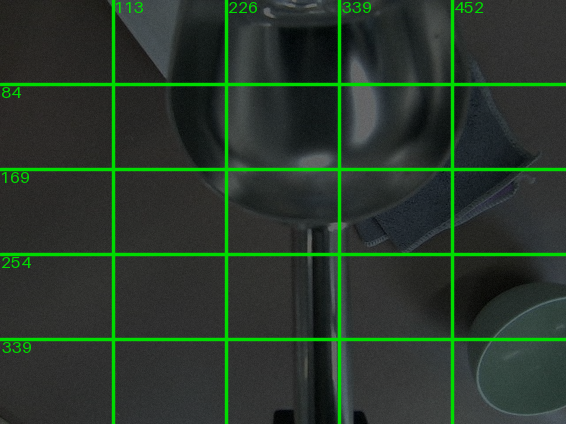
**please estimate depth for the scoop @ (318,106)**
Roughly 0.120 metres.

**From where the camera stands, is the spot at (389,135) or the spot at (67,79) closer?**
That would be the spot at (389,135).

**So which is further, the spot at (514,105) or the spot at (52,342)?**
My answer is the spot at (52,342).

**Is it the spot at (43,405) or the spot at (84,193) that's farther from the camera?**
Probably the spot at (43,405).

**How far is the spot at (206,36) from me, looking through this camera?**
Its depth is about 0.127 metres.

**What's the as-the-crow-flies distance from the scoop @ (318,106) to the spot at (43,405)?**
Approximately 0.439 metres.

